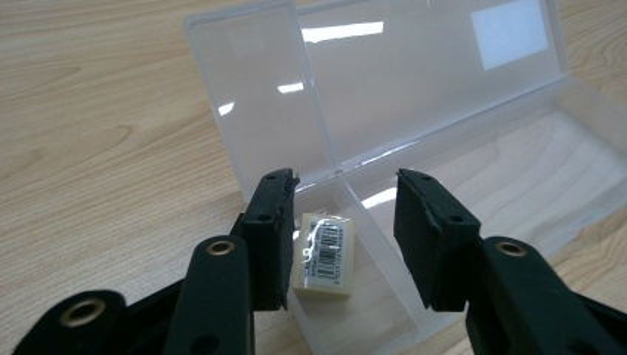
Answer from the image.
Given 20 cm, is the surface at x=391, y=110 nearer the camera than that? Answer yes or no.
yes

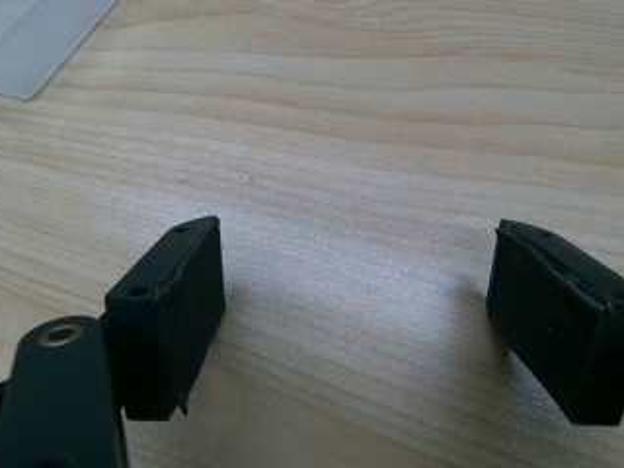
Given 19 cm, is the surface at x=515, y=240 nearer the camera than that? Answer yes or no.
yes

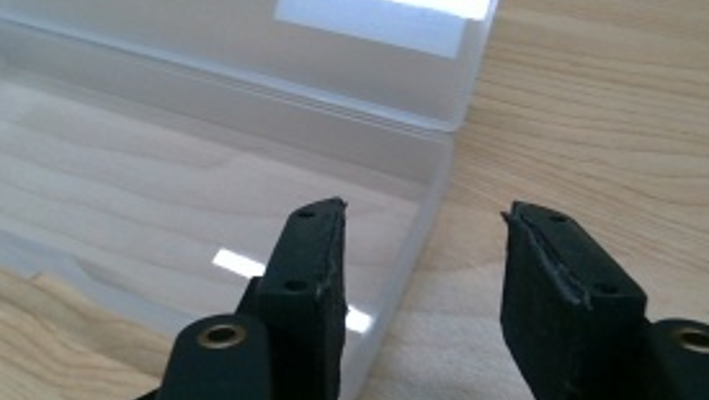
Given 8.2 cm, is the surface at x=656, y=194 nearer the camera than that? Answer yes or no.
no

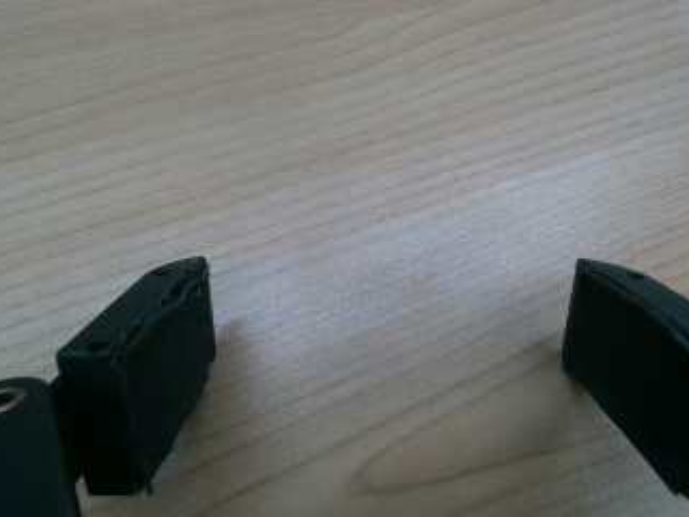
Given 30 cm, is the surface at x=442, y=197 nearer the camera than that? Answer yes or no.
yes

